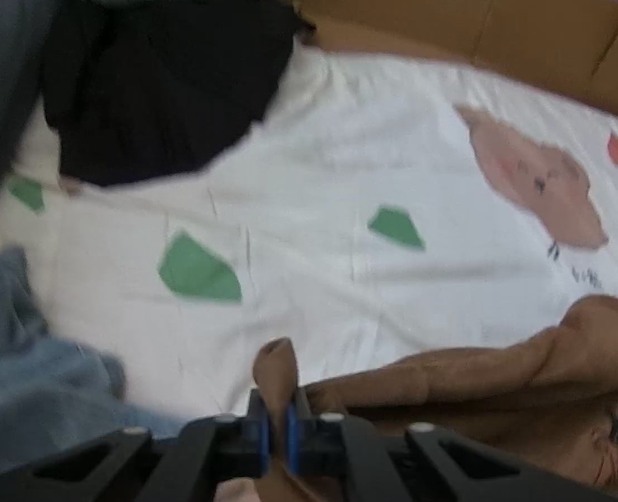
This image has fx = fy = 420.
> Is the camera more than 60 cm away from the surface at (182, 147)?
No.
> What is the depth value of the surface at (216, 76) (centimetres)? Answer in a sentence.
It's 38.2 cm away.
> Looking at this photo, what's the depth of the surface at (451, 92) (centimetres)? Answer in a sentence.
The camera is 50.4 cm from the surface at (451, 92).
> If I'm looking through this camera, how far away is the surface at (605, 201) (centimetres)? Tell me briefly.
About 45.3 cm from the camera.
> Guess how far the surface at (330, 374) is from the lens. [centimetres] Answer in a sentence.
I'd say 30.9 cm.
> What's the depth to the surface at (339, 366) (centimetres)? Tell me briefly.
31.3 cm from the camera.
